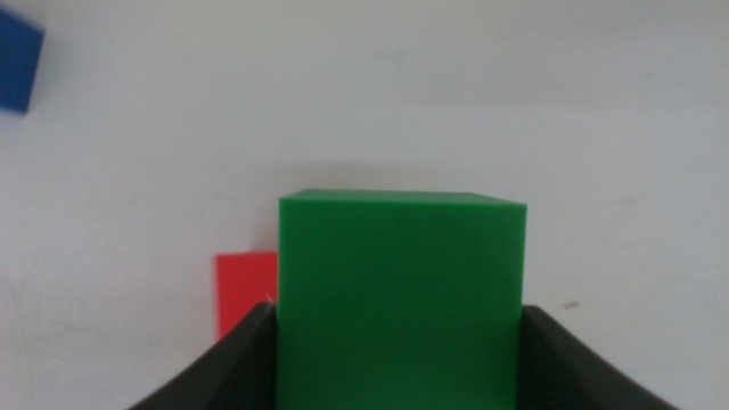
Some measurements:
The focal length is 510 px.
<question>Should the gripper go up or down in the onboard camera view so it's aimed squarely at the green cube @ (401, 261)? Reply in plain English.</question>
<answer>In the wrist camera frame, the gripper points at the green cube @ (401, 261) by going up.</answer>
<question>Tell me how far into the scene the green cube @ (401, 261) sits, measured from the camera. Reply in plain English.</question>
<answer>The green cube @ (401, 261) is at a depth of 108 millimeters.</answer>
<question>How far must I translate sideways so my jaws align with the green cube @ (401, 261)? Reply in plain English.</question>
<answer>The horizontal offset in the image from the tool tip to the green cube @ (401, 261) is 1 millimeter to the right.</answer>
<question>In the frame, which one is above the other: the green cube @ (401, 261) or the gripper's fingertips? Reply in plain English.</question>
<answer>In the frame, the green cube @ (401, 261) is above the gripper's fingertips.</answer>
